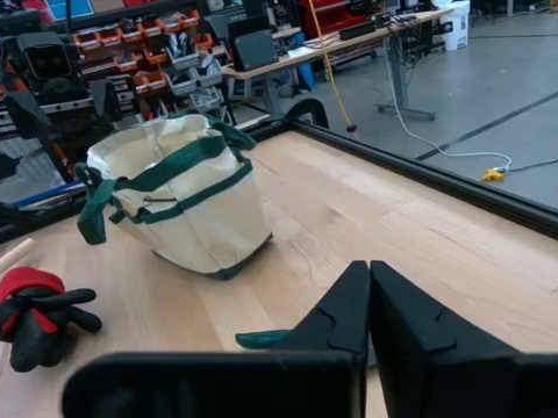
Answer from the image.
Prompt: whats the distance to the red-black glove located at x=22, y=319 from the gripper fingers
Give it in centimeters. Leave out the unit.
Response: 38.4

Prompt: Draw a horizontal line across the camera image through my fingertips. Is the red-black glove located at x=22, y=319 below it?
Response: yes

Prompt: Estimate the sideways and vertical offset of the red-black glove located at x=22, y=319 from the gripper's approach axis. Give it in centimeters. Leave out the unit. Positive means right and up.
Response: [-29.4, -15.9]

